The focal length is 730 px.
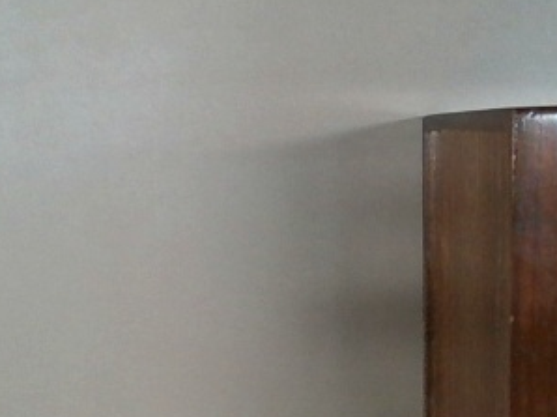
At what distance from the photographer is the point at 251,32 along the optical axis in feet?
1.918

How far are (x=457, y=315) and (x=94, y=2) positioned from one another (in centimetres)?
36.8

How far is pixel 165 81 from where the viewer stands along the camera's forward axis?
587 mm

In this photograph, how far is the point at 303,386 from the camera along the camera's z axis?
615 millimetres

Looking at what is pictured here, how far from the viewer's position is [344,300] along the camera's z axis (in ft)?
1.995

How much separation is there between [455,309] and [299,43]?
0.241 meters

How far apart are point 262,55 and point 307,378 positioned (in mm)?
272

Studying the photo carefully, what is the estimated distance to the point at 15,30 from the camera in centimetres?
57.9

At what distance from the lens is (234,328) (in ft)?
1.994

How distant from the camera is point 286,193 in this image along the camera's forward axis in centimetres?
59.8

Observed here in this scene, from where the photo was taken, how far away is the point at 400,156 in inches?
23.53

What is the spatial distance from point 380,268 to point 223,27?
0.235 meters

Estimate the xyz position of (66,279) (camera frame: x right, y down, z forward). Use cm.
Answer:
(-17.8, 6.0, 60.0)

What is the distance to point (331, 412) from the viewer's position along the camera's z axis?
0.618 metres

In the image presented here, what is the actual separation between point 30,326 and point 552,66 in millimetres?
480

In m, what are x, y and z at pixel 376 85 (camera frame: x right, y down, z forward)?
(0.078, -0.099, 0.591)

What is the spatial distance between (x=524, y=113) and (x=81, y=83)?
0.353 m

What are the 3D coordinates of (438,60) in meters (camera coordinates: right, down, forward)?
(0.128, -0.118, 0.591)
